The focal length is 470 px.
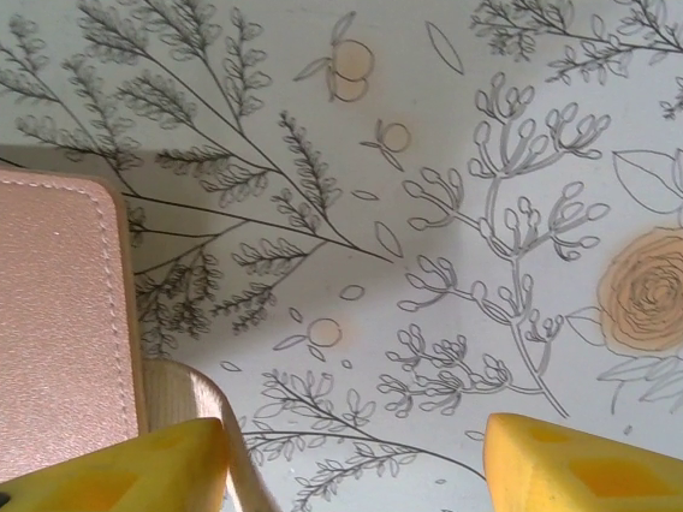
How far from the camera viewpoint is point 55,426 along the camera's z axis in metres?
0.127

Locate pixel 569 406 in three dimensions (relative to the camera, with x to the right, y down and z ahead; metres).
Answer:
(0.070, 0.047, 0.142)

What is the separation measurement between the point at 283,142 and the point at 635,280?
0.105 m

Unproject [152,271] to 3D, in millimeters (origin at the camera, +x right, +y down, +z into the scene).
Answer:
(-49, 4, 121)

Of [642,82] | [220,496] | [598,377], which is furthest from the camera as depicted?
[598,377]

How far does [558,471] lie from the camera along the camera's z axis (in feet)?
0.217

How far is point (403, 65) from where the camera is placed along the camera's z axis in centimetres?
11.0

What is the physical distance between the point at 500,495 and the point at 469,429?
2.31 inches

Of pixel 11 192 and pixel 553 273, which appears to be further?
pixel 553 273

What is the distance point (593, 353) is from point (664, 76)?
77 mm

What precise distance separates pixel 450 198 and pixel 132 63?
0.081m

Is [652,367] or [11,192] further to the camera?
[652,367]

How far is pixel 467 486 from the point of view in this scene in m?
0.149

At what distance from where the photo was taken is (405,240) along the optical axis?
12.3 cm

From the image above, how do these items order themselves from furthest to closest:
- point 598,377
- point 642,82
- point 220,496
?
point 598,377
point 642,82
point 220,496

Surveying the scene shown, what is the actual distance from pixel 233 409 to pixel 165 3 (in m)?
0.105

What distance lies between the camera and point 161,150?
0.369ft

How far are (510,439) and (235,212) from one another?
0.080 meters

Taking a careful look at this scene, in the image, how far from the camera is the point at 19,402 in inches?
4.91

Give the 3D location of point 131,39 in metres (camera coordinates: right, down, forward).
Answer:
(-0.047, -0.048, 0.105)

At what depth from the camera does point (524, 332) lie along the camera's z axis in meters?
0.133

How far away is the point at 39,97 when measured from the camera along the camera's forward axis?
0.352 feet
